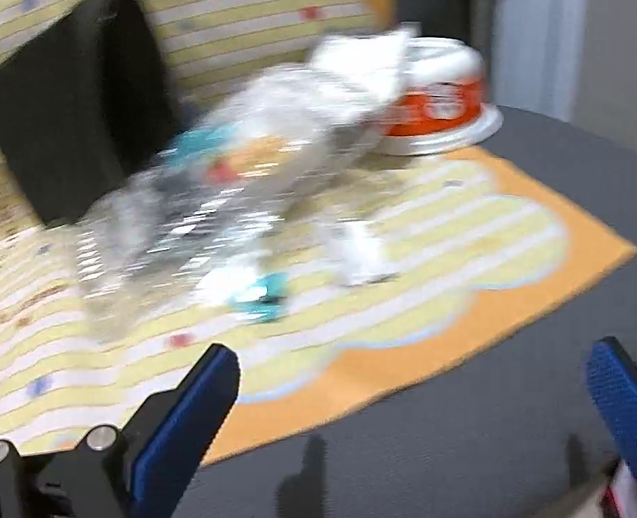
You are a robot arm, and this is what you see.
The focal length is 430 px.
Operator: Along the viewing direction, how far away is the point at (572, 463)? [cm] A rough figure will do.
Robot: I'd say 15 centimeters.
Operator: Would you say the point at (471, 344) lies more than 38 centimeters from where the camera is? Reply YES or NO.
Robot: NO
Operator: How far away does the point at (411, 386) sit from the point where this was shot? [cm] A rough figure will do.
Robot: That's 18 centimeters.
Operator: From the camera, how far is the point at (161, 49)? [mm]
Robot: Maybe 298 millimeters.
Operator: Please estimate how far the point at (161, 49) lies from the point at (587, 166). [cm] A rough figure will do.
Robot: That's roughly 35 centimeters.
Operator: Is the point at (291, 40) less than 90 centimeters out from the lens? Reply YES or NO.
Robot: YES
